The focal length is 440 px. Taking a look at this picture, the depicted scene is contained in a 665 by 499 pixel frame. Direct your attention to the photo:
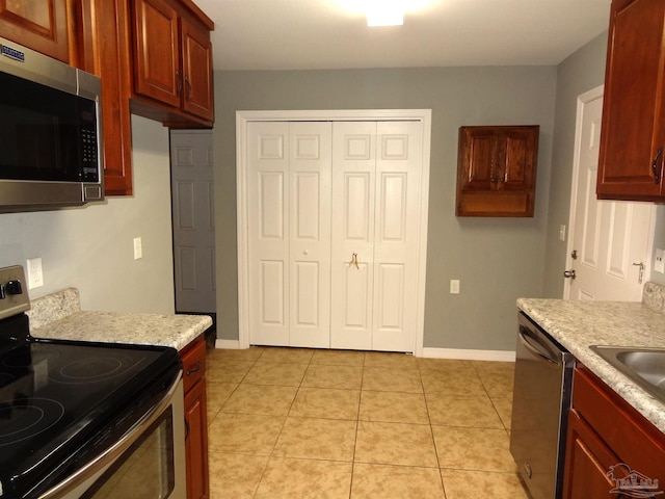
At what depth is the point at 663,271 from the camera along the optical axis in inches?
83.0

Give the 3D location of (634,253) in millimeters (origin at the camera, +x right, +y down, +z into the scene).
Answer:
(1585, 19, 2328)

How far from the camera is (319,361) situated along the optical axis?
12.3 ft

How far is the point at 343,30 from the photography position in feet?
9.09

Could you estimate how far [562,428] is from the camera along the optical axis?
65.6 inches

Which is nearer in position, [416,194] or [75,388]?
[75,388]

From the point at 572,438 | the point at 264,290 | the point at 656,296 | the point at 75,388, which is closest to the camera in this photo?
the point at 75,388

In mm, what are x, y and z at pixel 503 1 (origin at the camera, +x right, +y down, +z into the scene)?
(895, -1298, 2322)

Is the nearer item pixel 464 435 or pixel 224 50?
pixel 464 435

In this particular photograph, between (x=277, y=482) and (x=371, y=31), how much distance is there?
8.69 ft

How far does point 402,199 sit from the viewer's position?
370cm

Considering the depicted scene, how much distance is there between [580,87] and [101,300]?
3228 millimetres

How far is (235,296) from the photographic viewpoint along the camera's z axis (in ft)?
13.0

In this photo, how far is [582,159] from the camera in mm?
2973

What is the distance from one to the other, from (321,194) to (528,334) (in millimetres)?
2205

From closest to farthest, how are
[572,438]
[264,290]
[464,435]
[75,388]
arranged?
[75,388] → [572,438] → [464,435] → [264,290]

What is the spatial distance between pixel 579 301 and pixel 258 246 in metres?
2.56

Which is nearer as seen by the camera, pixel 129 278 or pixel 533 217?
pixel 129 278

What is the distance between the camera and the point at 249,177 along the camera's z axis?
379 cm

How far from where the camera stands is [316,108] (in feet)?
12.0

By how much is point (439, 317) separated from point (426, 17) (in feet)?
7.64

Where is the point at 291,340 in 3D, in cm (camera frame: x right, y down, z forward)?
(-37, 82, 399)

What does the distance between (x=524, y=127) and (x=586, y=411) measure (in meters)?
2.35
